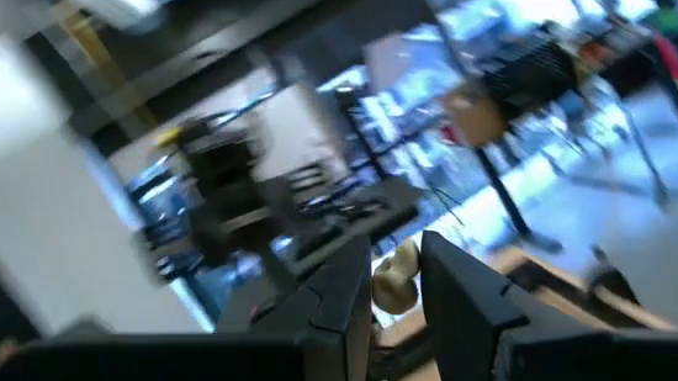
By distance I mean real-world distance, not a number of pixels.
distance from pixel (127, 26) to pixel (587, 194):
3.7 meters
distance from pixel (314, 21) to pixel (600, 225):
2.6 meters
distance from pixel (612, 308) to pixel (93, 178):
3.7 meters
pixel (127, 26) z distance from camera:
3.2 meters
